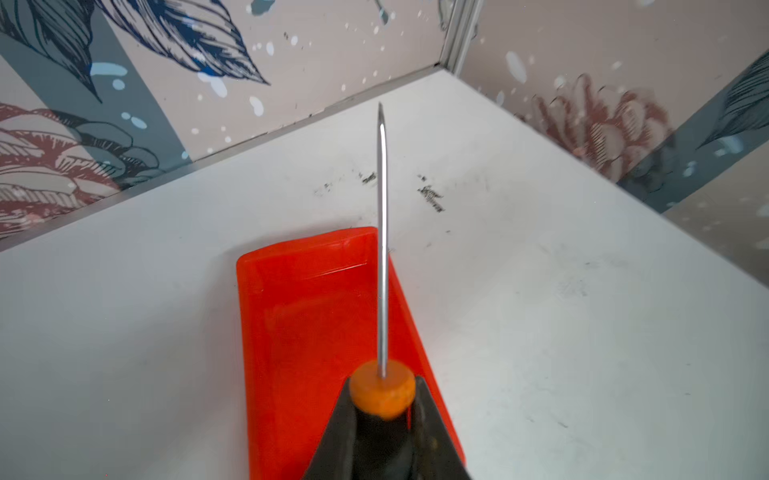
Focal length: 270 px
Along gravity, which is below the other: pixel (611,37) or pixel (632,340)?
Pixel (632,340).
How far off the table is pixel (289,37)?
9.4 cm.
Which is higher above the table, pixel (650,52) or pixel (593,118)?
Pixel (650,52).
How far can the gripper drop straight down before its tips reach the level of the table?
17.5 cm.
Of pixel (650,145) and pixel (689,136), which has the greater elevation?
Pixel (689,136).
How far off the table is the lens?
28.1 cm.
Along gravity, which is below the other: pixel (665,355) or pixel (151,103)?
Pixel (665,355).
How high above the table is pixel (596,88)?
7.4 cm.
